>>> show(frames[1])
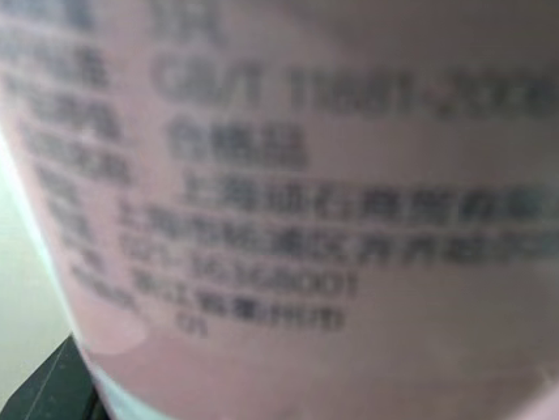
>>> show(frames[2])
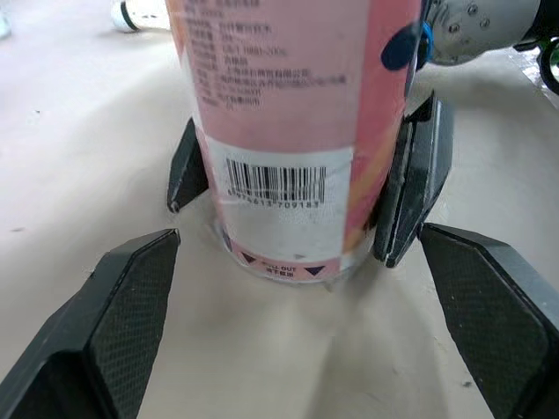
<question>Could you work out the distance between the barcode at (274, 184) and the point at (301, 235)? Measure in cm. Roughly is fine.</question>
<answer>2 cm</answer>
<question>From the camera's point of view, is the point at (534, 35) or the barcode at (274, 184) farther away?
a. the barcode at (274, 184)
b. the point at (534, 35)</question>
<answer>b</answer>
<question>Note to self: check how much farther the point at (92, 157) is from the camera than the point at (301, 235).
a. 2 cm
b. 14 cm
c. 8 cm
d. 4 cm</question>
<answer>c</answer>
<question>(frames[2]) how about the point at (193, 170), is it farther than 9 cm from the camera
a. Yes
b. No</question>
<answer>a</answer>
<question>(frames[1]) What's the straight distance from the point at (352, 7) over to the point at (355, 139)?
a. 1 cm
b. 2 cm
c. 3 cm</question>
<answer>a</answer>
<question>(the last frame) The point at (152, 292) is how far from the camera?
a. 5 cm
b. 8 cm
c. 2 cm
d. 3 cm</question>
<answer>b</answer>
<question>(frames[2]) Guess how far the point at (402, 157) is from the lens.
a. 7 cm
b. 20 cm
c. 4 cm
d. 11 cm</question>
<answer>d</answer>
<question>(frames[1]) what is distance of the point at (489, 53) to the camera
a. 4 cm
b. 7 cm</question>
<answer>a</answer>
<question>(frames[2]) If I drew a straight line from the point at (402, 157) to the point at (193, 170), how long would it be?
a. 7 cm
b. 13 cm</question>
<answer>a</answer>
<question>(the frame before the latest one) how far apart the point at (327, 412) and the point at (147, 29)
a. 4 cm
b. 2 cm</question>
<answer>a</answer>
